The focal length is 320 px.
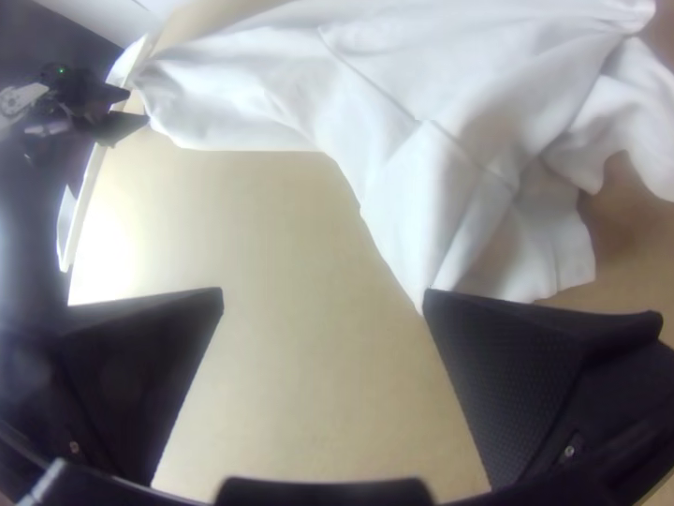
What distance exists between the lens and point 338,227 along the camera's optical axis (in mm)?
215

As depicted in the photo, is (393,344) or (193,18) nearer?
(393,344)

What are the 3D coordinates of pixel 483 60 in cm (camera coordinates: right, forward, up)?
(8.0, 13.6, 10.0)

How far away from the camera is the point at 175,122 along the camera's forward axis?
0.316 metres

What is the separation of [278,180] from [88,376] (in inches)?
8.53

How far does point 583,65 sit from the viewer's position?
9.3 cm

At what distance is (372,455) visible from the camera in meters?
0.182

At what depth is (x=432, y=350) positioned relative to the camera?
0.176 m

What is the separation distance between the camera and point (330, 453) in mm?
196

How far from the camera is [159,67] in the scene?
1.032ft

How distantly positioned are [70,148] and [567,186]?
116.0 centimetres

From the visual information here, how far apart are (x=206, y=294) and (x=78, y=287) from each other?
1.957 ft

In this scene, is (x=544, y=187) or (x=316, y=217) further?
(x=316, y=217)

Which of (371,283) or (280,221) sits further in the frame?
(280,221)

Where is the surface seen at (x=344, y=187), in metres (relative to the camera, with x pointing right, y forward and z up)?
(0.006, 0.216, 0.044)

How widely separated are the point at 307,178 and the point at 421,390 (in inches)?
6.51

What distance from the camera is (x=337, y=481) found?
190 mm
